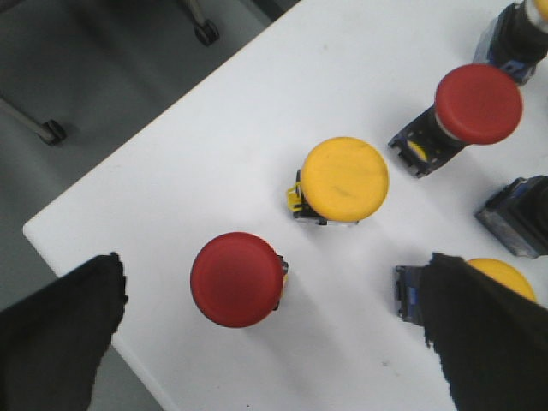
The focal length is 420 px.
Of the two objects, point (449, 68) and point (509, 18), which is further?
point (449, 68)

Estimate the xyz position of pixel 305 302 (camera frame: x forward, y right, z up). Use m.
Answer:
(0.242, 0.018, -0.067)

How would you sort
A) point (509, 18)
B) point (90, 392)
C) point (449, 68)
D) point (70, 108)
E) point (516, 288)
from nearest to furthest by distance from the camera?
point (90, 392) → point (516, 288) → point (509, 18) → point (449, 68) → point (70, 108)

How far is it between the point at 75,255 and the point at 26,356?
19.8cm

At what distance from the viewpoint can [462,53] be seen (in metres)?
0.272

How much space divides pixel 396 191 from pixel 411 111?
0.052 metres

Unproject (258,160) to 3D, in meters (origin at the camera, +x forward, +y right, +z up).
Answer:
(0.258, -0.010, 0.016)

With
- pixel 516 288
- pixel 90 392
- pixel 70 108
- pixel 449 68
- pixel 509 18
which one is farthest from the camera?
pixel 70 108

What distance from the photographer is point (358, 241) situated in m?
0.249

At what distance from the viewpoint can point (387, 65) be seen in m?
0.270

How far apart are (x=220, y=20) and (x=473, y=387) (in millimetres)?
1123

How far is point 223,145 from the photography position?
0.850 ft

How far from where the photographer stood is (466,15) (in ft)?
0.910

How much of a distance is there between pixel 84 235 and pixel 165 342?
7.9cm

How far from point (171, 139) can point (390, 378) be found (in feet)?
0.618

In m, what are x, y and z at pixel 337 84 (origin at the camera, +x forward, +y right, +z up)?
(0.267, 0.040, 0.065)

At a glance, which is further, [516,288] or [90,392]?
[516,288]

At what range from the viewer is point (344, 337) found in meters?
0.238

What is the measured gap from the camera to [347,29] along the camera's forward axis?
0.900 ft

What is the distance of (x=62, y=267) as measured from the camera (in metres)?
0.245

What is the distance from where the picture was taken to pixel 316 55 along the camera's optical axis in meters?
0.271

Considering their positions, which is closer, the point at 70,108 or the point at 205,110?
the point at 205,110
